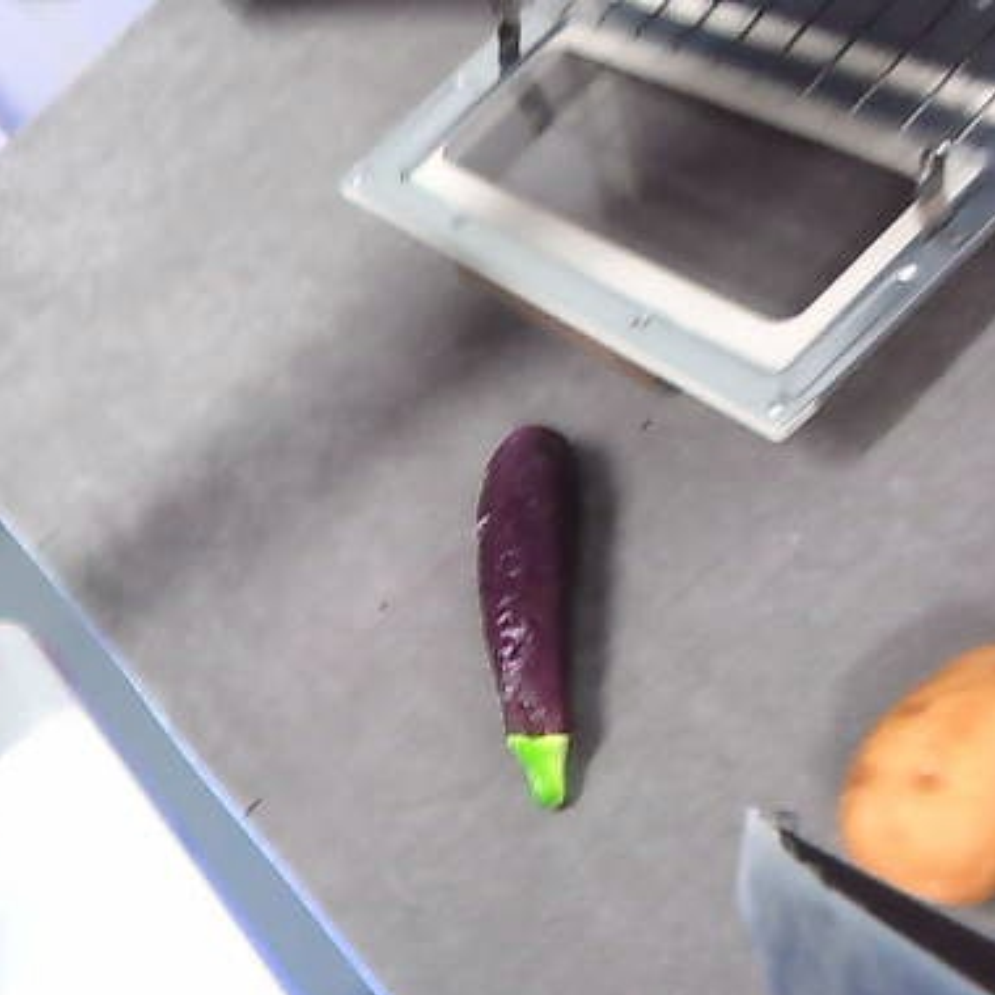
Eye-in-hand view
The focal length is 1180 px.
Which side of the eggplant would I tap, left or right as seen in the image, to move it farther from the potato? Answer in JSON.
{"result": "right"}
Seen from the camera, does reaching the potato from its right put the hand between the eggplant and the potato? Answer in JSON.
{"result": "no"}
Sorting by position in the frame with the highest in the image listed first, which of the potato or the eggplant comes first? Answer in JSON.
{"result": "the eggplant"}
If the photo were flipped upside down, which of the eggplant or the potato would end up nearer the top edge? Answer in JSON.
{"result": "the potato"}
